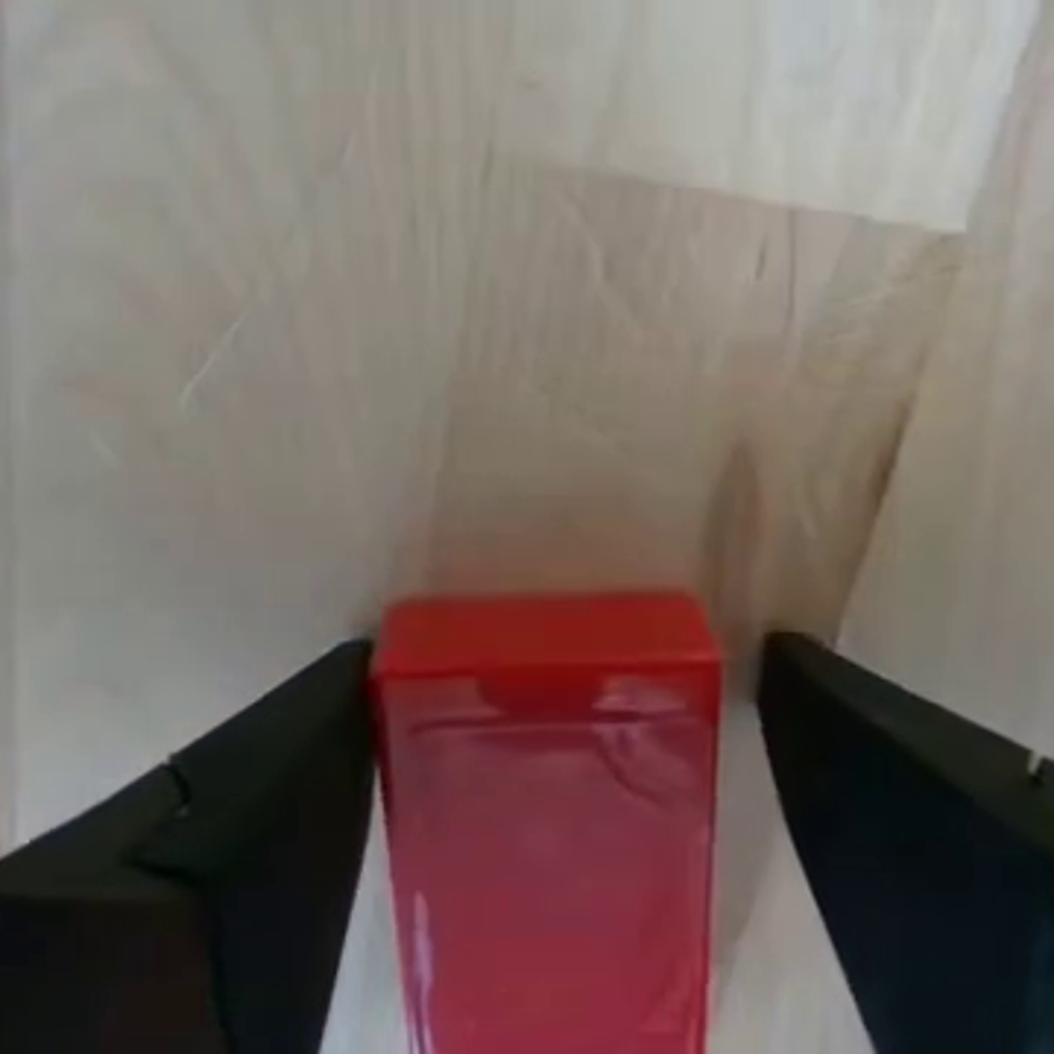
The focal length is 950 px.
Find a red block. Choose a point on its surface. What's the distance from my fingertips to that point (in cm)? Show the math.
Where the fingertips would meet: at (586, 682), depth ≈ 10.9 cm
Red block: at (546, 692), depth ≈ 8.9 cm
Forward = object depth - fingertip depth = 8.9 - 10.9 = -2.0 cm
Right of the fingertips ≈ -0.6 cm
Down from the fingertips ≈ -0.2 cm
Total distance = √(forward² + right² + down²) = √((-2.0)² + (-0.6)² + (-0.2)²) = 2.1 cm
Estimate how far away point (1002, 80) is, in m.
0.082
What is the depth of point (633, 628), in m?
0.094
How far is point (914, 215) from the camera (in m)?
0.086
